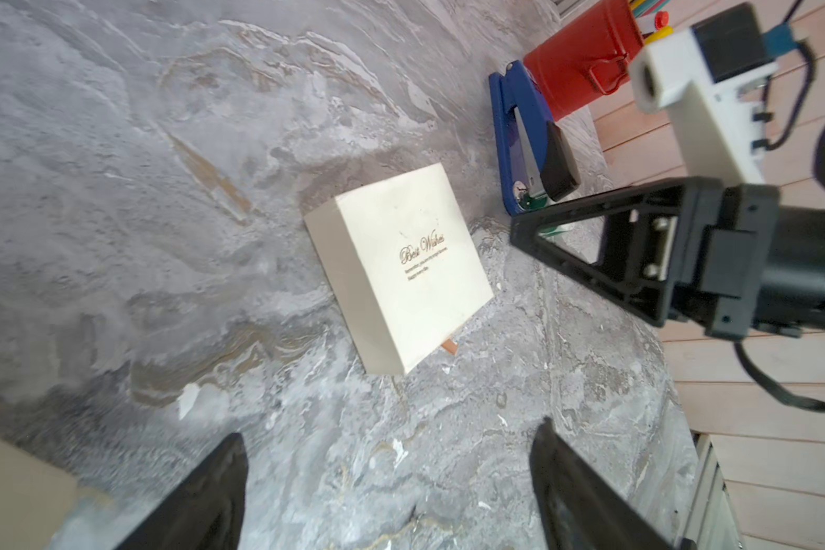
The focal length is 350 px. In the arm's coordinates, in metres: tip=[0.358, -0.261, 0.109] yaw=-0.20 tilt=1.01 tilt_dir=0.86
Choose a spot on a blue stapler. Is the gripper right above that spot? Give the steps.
Blue stapler: pixel (522, 150)
Going straight down, the gripper lands at: (267, 419)
Offset right in the picture ≈ 0.222 m
Offset up in the picture ≈ 0.217 m
Picture right, in the arm's axes = (cos(yaw), sin(yaw)) = (cos(-0.20), sin(-0.20)) = (0.980, -0.199)
Picture up, in the arm's axes = (-sin(yaw), cos(yaw)) = (0.199, 0.980)
Move = offset right · picture right + offset up · picture up = 0.222 · (0.980, -0.199) + 0.217 · (0.199, 0.980) = (0.261, 0.168) m
New position = tip + move = (0.358, -0.261) + (0.261, 0.168) = (0.619, -0.093) m
Length of the move = √(0.261² + 0.168²) = 0.310 m
Lined up (within 0.02 m)? 0.310 ≥ 0.02, so no
